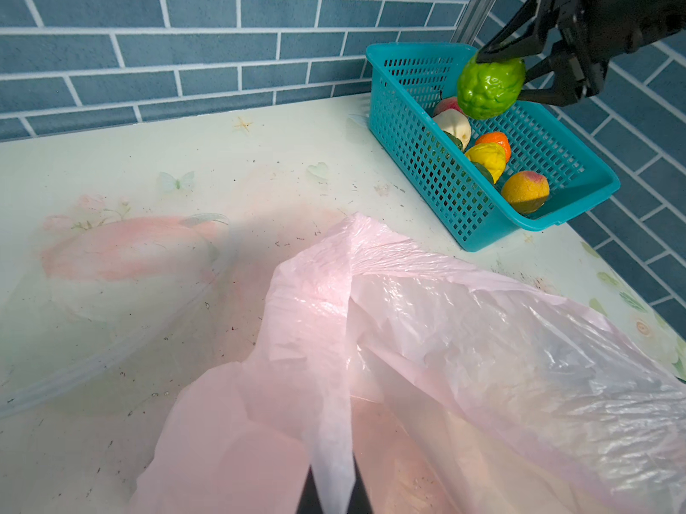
### checking depth order, point (94,340) or point (244,225) nearer the camera?
point (94,340)

### What's the distance to point (84,128) from the camera position? Measure in centimeters. Just the number.
39

### Checking: how far is point (624,276) from my camera right now? Measure in centimeters. Just the number.
57

### What distance is point (27,289) from the camera at? Measure in centimeters. Just the number.
25

### In this picture, how far from the camera is point (304,238)? Measure in centimeters. Just the number.
37

### How far off is point (119,340) from whoever took this picture? Measure in centimeters. Just the number.
25

### Please compute the straight-line distance between point (119,340) and point (84,128). Measure in centimeters. Just the number.
30

